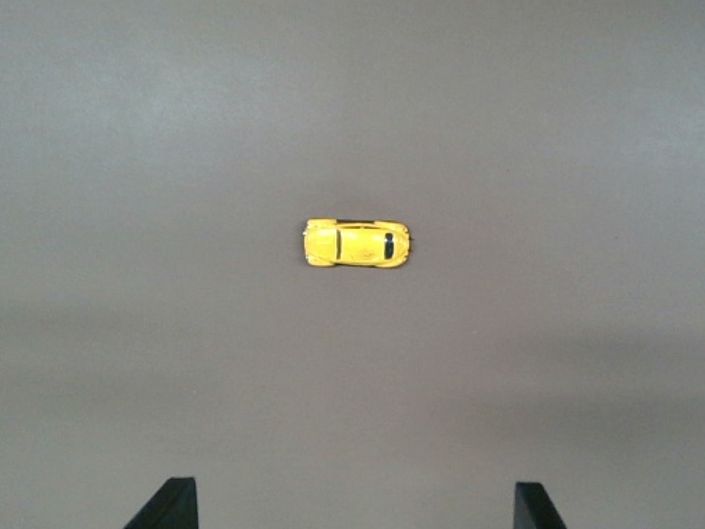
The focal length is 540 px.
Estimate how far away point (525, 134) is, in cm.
53.5
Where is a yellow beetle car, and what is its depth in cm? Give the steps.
Position in the image: (356, 244)
Opposite edges: (303, 242), (410, 244)
Span in pixels = √((410 − 303)² + (244 − 242)²) = 107 px
True span ≈ 10.7 cm
Distance from the camera = focal length × true span ÷ span in pixels = 540 × 10.7 ÷ 107 = 54.0 cm
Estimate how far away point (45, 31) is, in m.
0.52
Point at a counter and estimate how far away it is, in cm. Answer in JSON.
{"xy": [616, 129], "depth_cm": 53.3}
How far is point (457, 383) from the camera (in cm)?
59.0
